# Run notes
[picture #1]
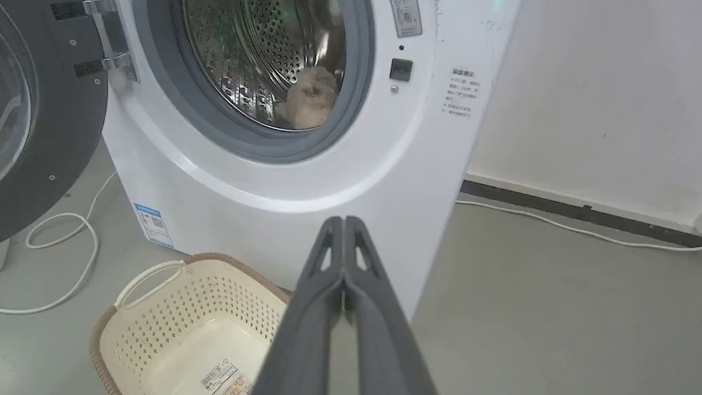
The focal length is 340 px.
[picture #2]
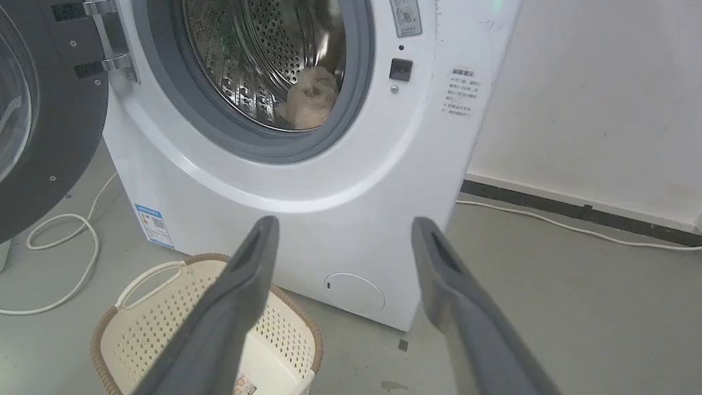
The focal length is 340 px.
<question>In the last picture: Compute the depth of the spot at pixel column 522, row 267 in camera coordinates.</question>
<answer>80.8 cm</answer>
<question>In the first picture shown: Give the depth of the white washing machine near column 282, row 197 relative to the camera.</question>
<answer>53.6 cm</answer>
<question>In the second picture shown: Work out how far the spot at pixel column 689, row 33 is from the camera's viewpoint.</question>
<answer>66.8 cm</answer>
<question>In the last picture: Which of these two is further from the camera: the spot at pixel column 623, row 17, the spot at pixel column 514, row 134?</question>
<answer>the spot at pixel column 514, row 134</answer>
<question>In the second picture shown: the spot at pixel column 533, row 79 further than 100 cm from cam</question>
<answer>no</answer>
